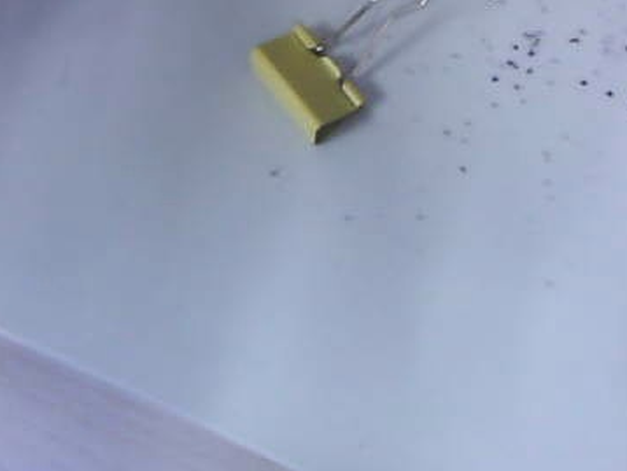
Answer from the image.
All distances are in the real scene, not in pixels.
The distance from the spot at (90, 179) to the spot at (265, 70) is 53 millimetres.
The spot at (225, 412) and the spot at (594, 14) are 131 millimetres apart.
Between the spot at (591, 321) and the spot at (7, 358), the distance is 185 millimetres.
Along the camera's viewing axis, the spot at (7, 358) is 266 millimetres out.
